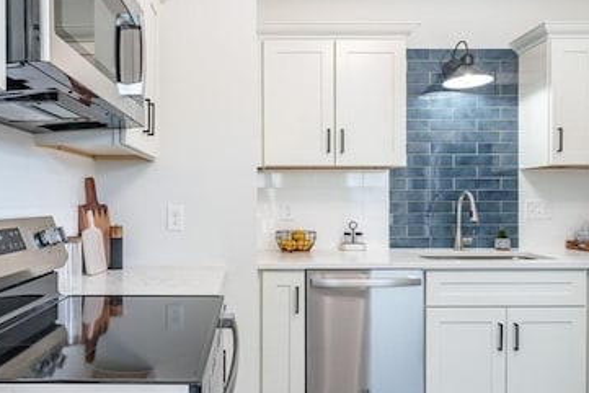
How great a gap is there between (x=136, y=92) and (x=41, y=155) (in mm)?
453

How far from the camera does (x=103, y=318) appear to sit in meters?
1.40

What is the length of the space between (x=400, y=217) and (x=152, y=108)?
6.03ft

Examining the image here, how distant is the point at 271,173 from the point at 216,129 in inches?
35.1

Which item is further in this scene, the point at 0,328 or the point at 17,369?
the point at 0,328

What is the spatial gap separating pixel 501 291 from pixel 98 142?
214cm

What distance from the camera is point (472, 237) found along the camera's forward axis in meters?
3.56

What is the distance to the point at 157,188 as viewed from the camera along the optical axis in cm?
249

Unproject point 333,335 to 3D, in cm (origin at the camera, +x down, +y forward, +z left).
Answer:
(70, 285, -19)

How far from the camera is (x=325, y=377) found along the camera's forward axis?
2847 millimetres

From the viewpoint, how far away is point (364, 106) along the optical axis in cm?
318

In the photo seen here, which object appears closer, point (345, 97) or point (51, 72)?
point (51, 72)

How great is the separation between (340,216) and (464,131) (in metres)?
0.92

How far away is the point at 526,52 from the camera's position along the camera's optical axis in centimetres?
352

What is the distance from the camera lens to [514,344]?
2963 millimetres

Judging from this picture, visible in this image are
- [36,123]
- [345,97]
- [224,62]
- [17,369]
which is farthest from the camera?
[345,97]

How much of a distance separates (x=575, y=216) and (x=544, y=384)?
1.13 metres

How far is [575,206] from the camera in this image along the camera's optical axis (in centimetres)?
362

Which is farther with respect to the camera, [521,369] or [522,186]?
[522,186]

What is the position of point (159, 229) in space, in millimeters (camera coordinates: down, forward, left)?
(148, 2478, 617)

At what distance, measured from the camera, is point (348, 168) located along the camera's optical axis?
3301 millimetres

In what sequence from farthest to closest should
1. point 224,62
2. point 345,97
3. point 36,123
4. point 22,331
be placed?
point 345,97, point 224,62, point 36,123, point 22,331

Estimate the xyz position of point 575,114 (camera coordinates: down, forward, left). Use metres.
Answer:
(-0.44, 3.28, -1.51)
